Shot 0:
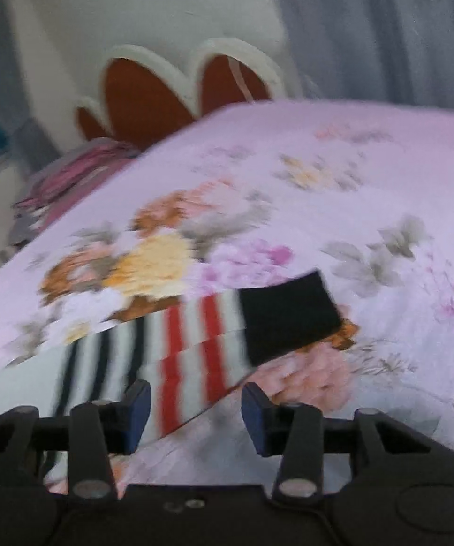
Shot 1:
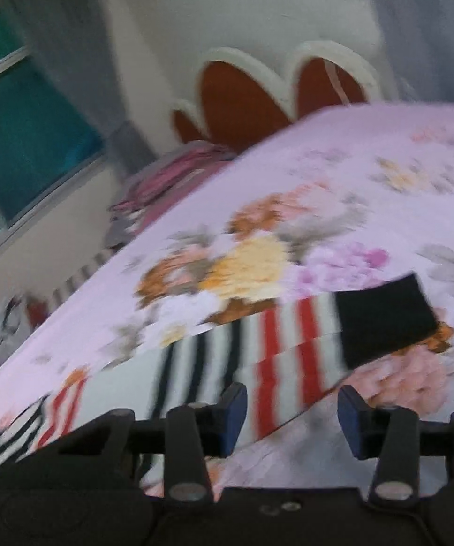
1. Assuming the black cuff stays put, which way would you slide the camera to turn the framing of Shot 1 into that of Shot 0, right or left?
Right
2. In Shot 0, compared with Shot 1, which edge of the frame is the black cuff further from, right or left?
Right
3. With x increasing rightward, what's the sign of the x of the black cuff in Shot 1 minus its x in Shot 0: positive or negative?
Positive
